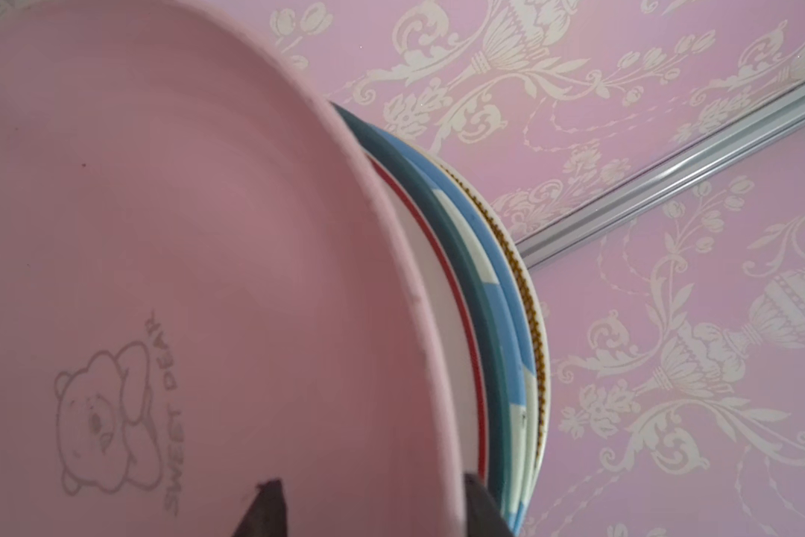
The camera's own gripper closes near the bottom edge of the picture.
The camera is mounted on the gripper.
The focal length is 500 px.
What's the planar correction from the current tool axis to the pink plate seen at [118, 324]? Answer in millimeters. The offset is 67 mm to the left and 4 mm up.
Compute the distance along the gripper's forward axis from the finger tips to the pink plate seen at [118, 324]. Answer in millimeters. Estimated 46 mm.
